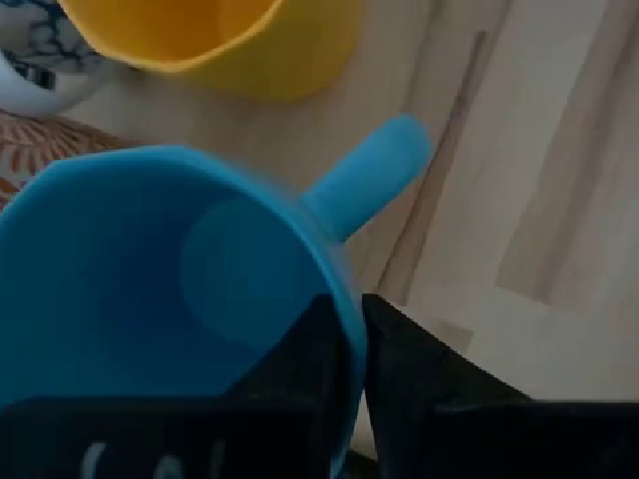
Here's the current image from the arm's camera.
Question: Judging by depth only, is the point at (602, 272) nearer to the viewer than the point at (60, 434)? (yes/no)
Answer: no

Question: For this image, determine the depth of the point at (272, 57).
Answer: 0.139 metres

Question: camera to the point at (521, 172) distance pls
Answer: 0.227 metres

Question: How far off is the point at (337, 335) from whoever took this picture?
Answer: 0.083 metres

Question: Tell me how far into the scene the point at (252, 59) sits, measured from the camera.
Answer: 0.129 metres

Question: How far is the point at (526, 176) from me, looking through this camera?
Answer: 0.227 metres

